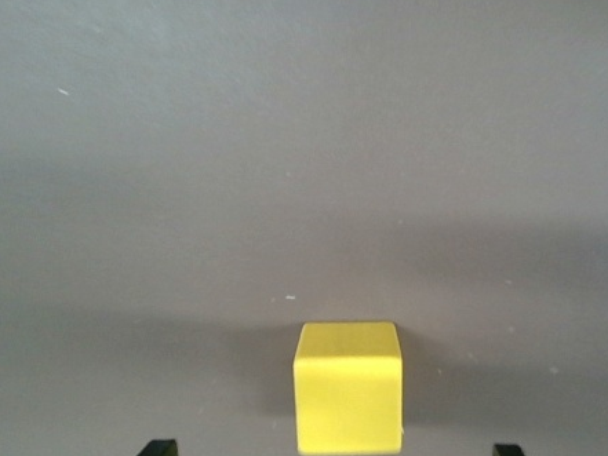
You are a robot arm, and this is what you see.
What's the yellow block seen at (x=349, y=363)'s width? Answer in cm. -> 4.9
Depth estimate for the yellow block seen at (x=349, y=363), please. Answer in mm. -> 244
